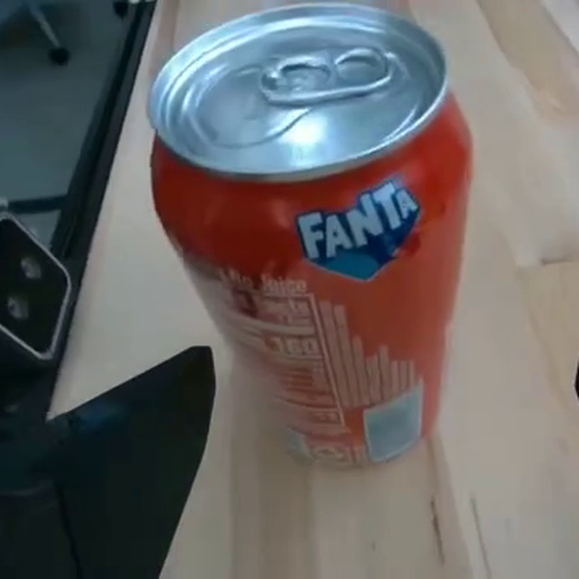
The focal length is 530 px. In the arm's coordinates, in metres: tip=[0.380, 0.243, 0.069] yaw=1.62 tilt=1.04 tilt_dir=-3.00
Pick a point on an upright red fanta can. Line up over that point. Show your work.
Upright red fanta can: at (316, 242)
Spot straight below the gripper: (429, 488)
Error right in the image ~ -0.013 m
Error up in the image ~ 0.007 m
Image right, in the arm's axes = (cos(yaw), sin(yaw)) = (cos(1.62), sin(1.62)) = (-0.049, 0.999)
Image up, in the arm's axes = (-sin(yaw), cos(yaw)) = (-0.999, -0.049)
Move = error right * image right + error up * image up = -0.013 * (-0.049, 0.999) + 0.007 * (-0.999, -0.049) = (-0.006, -0.013) m
New position = tip + move = (0.380, 0.243) + (-0.006, -0.013) = (0.374, 0.230) m
Length of the move = sqrt((-0.006)**2 + (-0.013)**2) = 0.014 m
Lined up already (within 0.02 m)? 0.014 < 0.02, so yes
